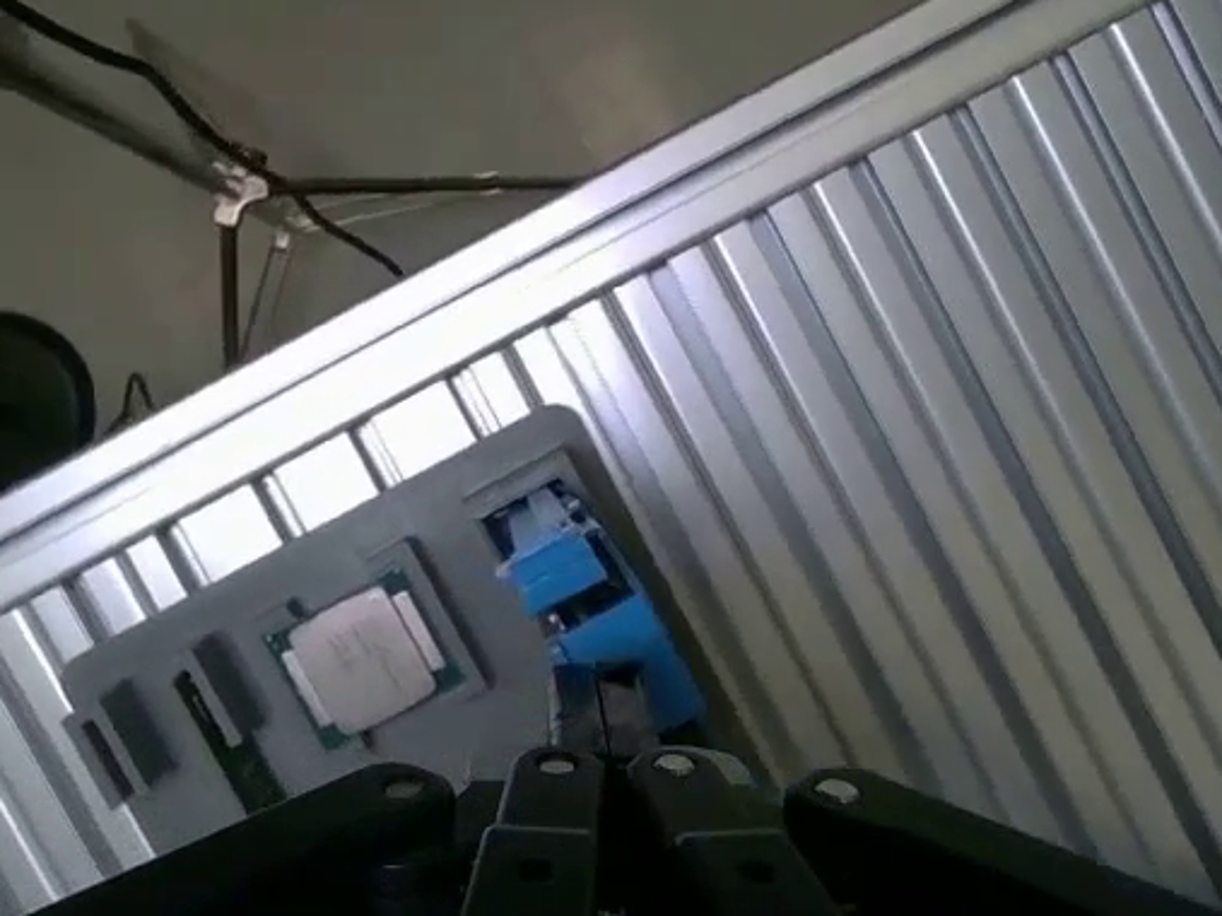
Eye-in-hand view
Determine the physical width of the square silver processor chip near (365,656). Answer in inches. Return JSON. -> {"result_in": 1.8}
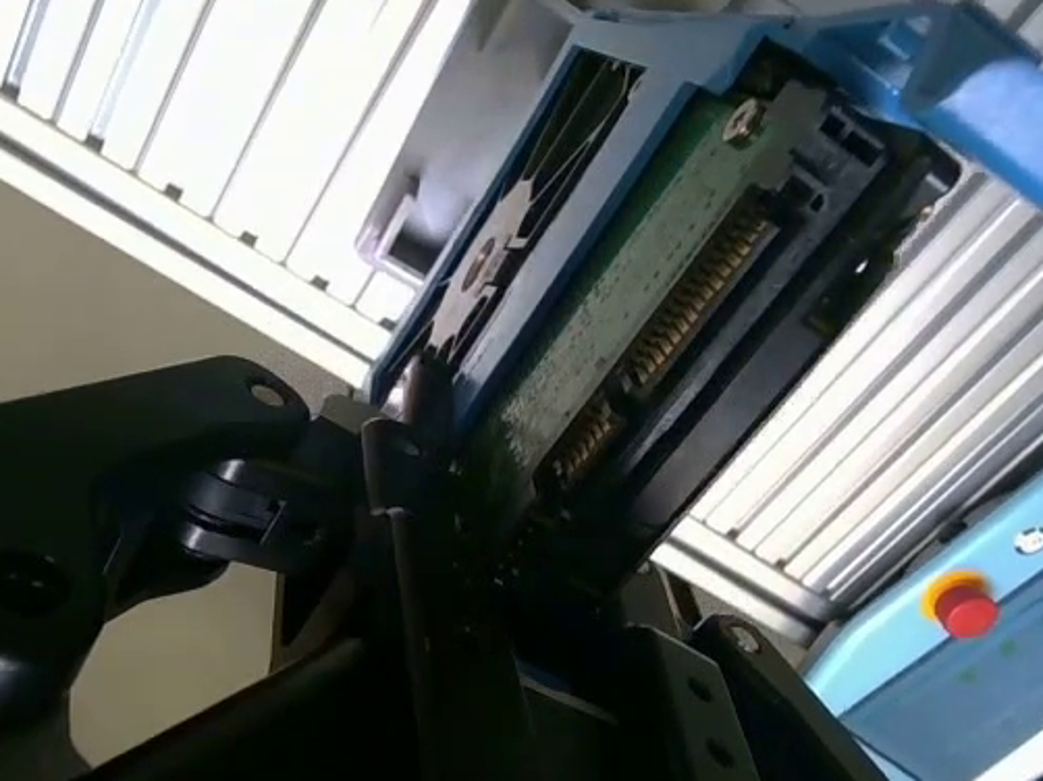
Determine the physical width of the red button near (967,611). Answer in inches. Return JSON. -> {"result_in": 1.1}
